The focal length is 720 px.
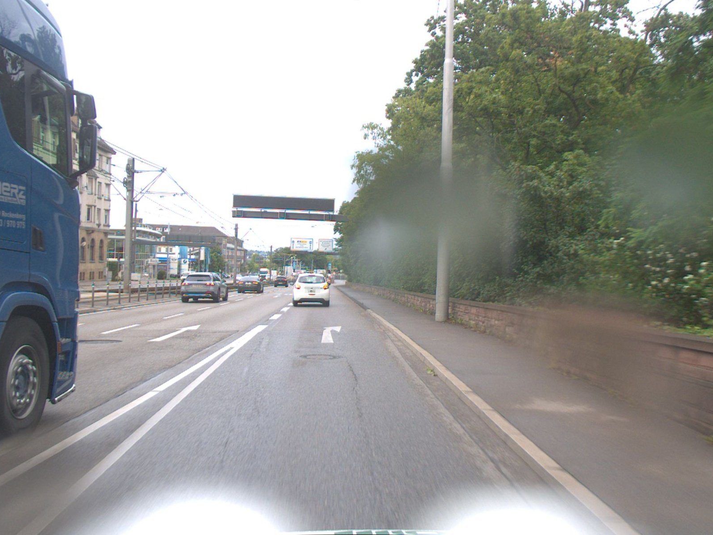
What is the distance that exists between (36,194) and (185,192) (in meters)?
39.2

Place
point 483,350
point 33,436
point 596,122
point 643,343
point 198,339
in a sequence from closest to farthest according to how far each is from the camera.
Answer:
1. point 33,436
2. point 643,343
3. point 483,350
4. point 198,339
5. point 596,122

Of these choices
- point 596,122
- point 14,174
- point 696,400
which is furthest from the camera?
point 596,122

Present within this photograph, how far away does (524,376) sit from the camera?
383 inches

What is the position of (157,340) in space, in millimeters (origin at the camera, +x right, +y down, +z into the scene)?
(-4062, 1414, 14675)

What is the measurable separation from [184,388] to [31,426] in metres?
2.49

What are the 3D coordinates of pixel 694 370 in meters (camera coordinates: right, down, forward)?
(3.24, 0.94, 6.91)

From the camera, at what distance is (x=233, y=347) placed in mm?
13465

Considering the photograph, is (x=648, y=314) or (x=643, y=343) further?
(x=648, y=314)

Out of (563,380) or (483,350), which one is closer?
(563,380)

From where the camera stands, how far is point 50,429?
21.5 ft

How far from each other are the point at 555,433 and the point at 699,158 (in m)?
5.27

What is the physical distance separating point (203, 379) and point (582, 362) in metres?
5.09

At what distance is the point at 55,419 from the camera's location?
6.98 m

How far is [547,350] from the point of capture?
1237cm

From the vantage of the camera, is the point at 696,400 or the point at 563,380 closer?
the point at 696,400

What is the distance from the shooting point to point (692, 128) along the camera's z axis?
9959mm

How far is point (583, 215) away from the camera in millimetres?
20492

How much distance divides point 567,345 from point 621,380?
6.71 ft

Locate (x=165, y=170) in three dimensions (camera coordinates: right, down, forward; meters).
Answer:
(-11.49, -5.61, 43.36)

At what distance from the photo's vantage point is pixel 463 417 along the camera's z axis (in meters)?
7.38

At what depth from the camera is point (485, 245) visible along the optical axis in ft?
67.1

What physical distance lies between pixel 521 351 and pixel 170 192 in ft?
116
